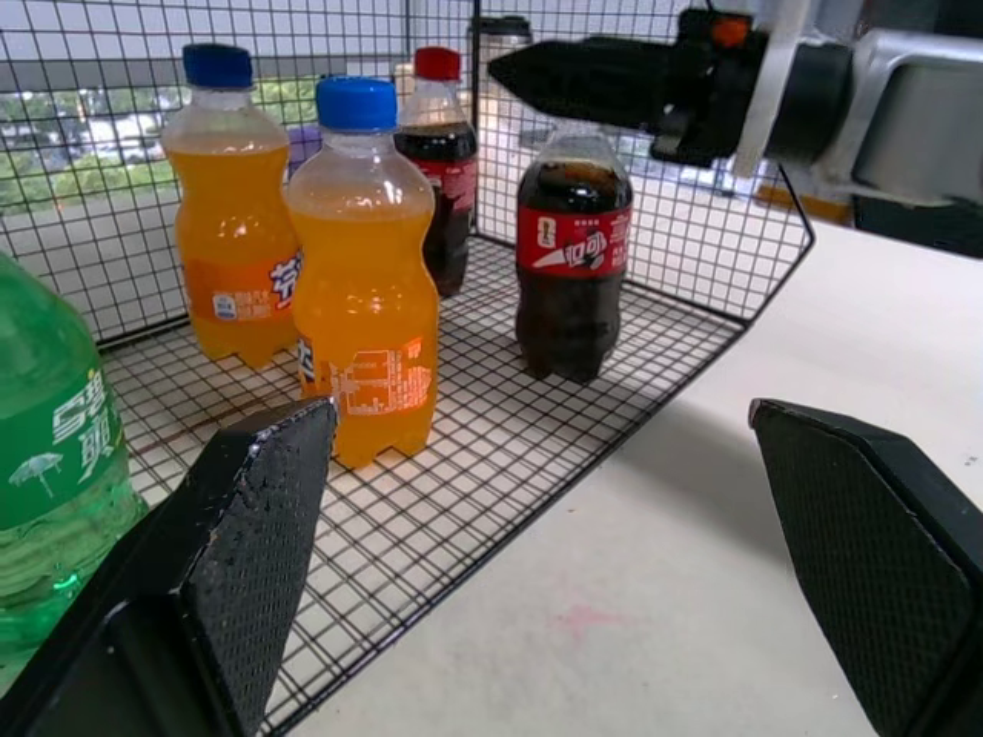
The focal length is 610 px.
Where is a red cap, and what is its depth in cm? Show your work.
Location: (435, 62)
Endpoints: (415, 63), (460, 63)
Size in pixels = 460 - 415 = 45 px
Actual size ≈ 2.7 cm
Depth = focal length · actual size / size in pixels = 610 · 2.7 / 45 = 36.6 cm
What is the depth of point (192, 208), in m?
0.286
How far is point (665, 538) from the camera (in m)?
0.251
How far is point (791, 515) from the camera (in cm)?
9.1
